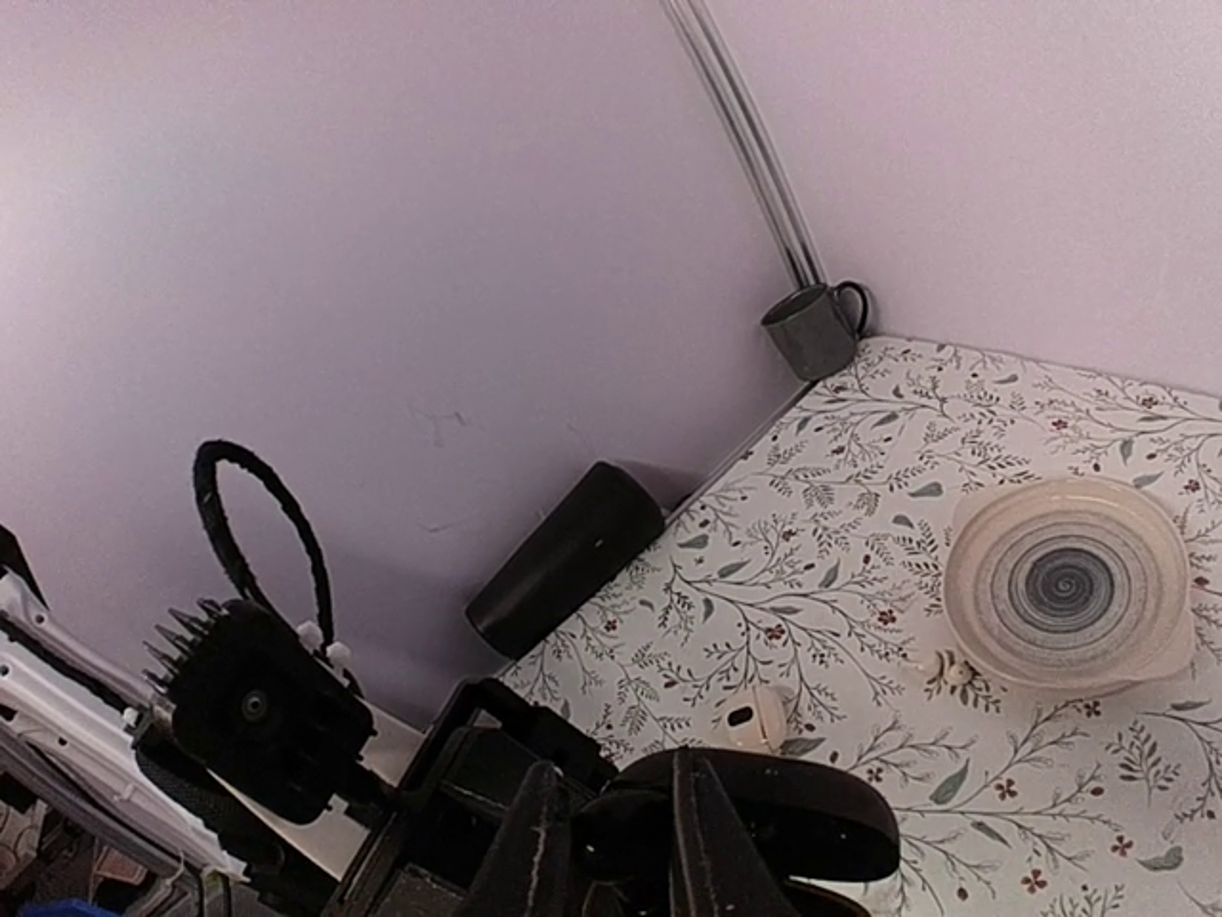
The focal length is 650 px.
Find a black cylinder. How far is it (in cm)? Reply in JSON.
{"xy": [608, 520], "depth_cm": 62.3}
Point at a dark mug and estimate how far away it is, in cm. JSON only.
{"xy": [812, 329], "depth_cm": 70.7}
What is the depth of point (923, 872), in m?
0.294
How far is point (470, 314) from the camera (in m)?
0.588
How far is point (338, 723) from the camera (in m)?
0.131
